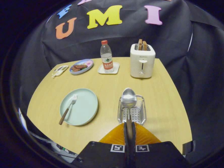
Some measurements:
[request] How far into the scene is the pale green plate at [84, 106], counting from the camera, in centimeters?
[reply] 34.2
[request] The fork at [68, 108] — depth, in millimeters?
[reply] 323
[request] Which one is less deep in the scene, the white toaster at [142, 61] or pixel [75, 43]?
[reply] white toaster at [142, 61]
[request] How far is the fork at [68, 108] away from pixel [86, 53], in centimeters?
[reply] 71.5
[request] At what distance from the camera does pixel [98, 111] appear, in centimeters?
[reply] 31.7
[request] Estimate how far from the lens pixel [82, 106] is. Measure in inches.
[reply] 13.6
